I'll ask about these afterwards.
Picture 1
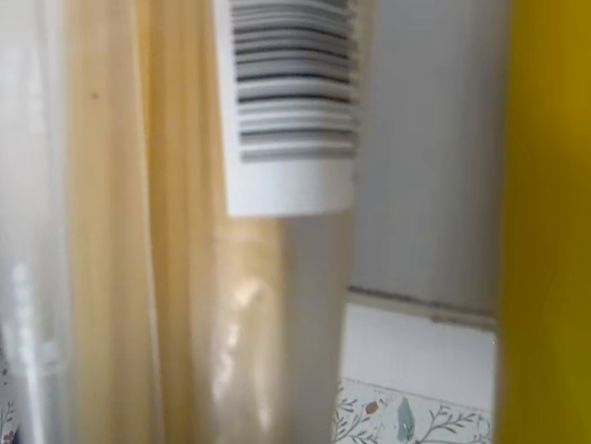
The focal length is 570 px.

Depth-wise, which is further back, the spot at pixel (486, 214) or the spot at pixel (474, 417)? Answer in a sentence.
I'd go with the spot at pixel (474, 417).
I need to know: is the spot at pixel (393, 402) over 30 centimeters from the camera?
yes
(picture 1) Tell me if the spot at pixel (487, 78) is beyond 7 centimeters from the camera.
yes
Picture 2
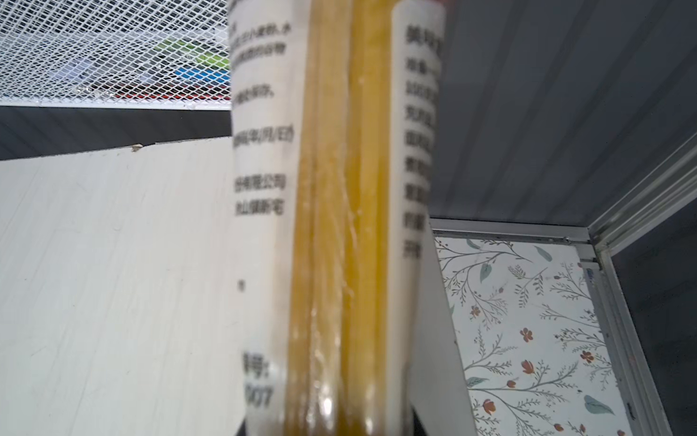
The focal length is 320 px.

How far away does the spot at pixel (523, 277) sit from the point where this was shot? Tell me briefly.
Depth: 51.3 centimeters.
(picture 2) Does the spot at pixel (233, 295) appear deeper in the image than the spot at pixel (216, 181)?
no
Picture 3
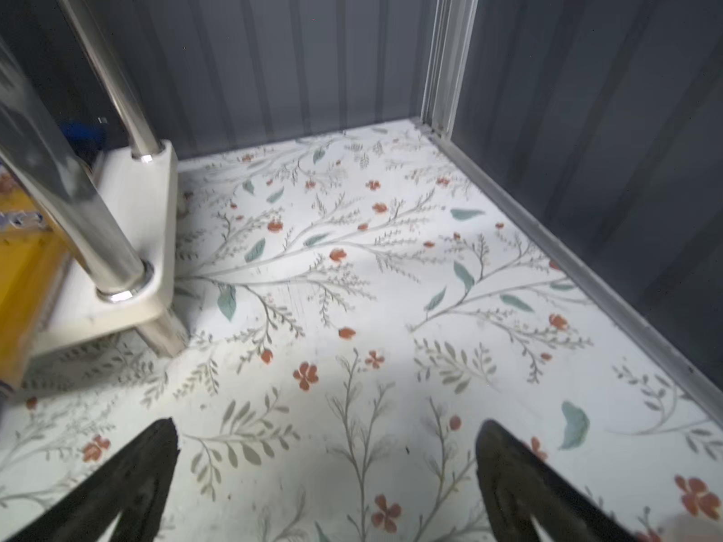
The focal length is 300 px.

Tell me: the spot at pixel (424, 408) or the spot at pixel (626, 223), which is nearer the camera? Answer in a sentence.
It looks like the spot at pixel (424, 408) is nearer.
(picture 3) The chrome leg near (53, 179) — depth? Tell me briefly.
Around 10.8 centimeters.
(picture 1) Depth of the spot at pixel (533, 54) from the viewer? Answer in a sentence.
It's roughly 13.8 centimeters from the lens.
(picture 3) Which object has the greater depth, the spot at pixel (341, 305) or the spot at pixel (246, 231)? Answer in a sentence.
The spot at pixel (246, 231) is deeper.
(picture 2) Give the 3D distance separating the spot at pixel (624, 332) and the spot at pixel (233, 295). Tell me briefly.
About 56.8 centimeters.
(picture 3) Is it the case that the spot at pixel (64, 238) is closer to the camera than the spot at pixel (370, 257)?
yes
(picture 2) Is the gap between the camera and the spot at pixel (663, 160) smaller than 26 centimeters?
no
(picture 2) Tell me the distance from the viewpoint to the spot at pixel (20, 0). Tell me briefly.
About 17.1 centimeters.
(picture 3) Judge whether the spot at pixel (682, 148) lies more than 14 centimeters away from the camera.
yes
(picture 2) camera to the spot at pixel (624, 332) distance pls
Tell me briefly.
Maybe 48.8 centimeters.
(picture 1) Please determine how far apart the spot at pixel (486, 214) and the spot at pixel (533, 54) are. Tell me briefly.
Close to 3.6 centimeters.
